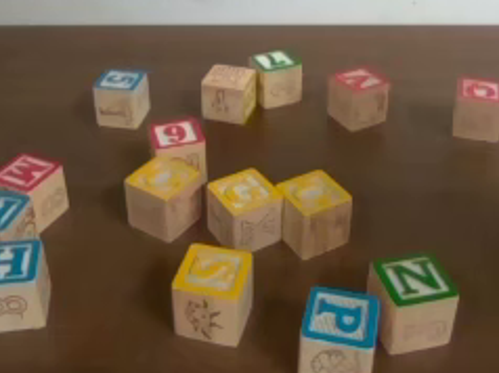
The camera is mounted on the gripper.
gripper opening for the stray cube seen at column 214, row 279: 3.5 cm.
depth of the stray cube seen at column 214, row 279: 30.2 cm.
the blue-faced cube seen at column 9, row 273 depth: 30.6 cm.
